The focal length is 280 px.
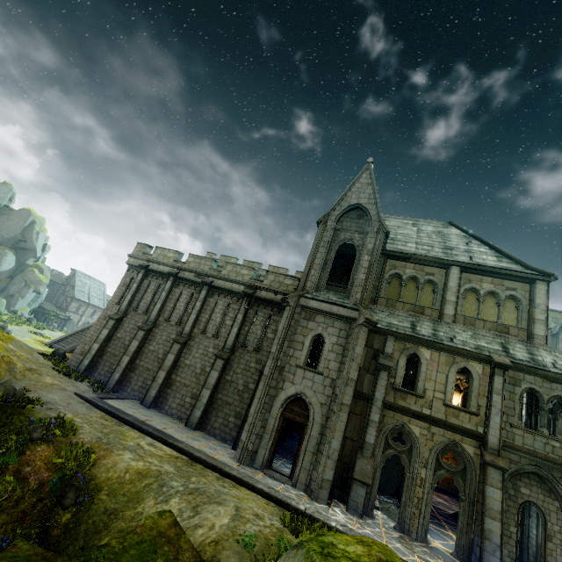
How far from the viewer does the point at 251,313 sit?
19172mm

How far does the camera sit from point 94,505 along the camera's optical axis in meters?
8.45

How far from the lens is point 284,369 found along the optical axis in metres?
15.0

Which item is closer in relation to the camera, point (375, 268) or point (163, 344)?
point (375, 268)

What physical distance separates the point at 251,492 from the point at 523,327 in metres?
15.8

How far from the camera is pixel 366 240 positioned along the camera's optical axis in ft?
55.2

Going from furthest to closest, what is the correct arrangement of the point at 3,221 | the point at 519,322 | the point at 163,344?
the point at 3,221 → the point at 163,344 → the point at 519,322

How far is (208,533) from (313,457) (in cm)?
673

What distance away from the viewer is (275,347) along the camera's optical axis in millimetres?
15188

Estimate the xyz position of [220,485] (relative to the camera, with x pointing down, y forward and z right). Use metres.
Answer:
(7.63, 10.50, -2.25)

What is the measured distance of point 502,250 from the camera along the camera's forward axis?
708 inches

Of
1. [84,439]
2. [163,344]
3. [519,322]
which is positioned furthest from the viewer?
[163,344]

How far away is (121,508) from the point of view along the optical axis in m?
8.56

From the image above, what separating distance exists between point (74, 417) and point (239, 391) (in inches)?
321

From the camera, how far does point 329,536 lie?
2.96 m

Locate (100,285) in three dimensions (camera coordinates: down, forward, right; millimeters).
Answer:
(1208, 70312, -45154)

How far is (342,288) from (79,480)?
1404 centimetres

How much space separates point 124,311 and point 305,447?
1650 cm

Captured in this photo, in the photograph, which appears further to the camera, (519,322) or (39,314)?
(39,314)

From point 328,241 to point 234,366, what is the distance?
989 centimetres

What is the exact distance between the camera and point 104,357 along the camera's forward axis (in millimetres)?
20328

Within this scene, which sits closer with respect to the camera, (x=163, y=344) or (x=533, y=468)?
(x=533, y=468)

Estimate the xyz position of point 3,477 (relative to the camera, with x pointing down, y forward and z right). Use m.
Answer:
(5.76, 8.24, -8.13)
